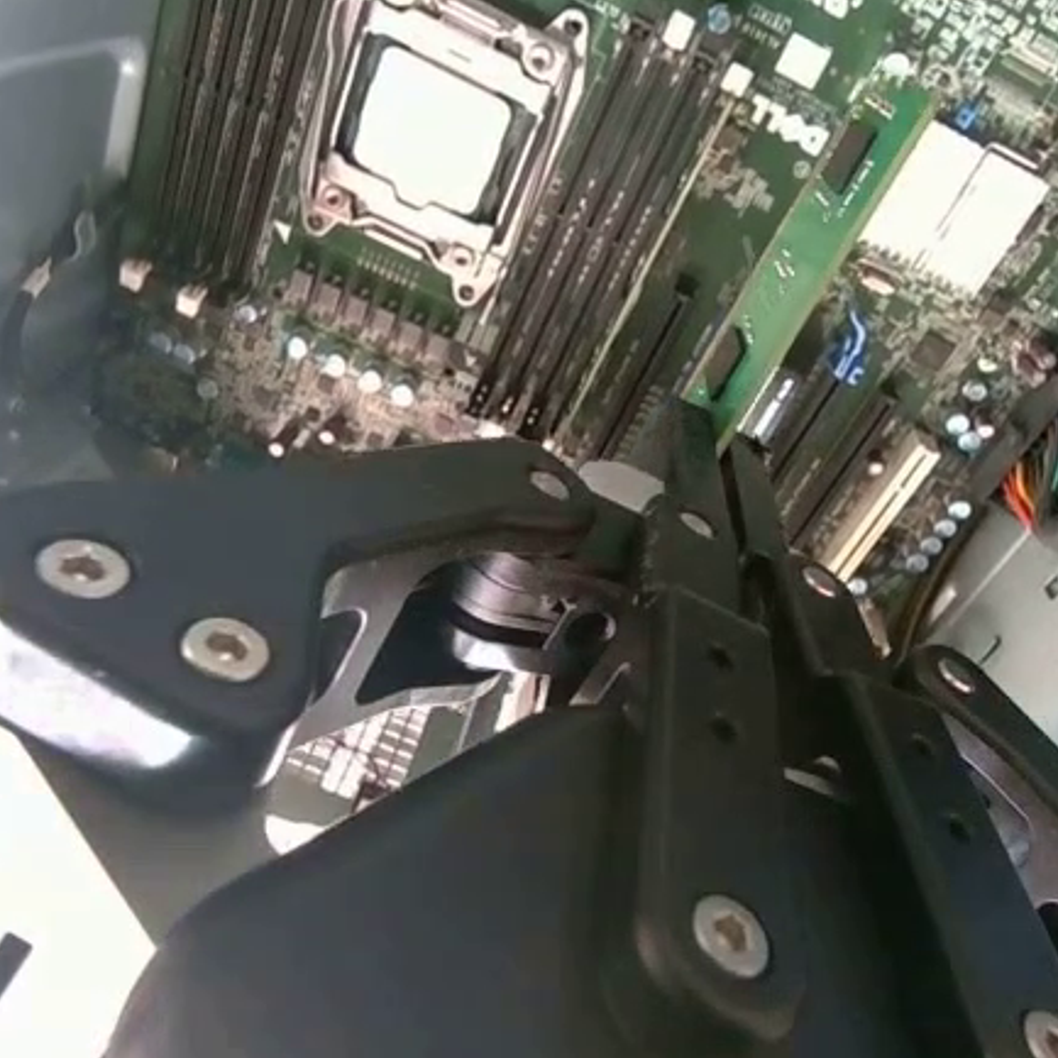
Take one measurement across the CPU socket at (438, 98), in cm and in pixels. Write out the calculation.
Real size: about 8.2 cm
Endpoints: (380, 240), (479, 1)
Size in the image = sqrt((479 - 380)^2 + (240 - 1)^2) = 259 px
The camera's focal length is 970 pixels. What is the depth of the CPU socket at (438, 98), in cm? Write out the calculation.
Distance = focal length * real size / size in the image = 970 * 8.2 / 259 = 30.7 cm
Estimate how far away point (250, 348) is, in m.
0.36
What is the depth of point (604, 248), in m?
0.32
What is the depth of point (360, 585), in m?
0.09
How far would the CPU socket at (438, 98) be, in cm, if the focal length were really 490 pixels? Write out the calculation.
Distance = focal length * real size / size in the image = 490 * 8.2 / 259 = 15.5 cm
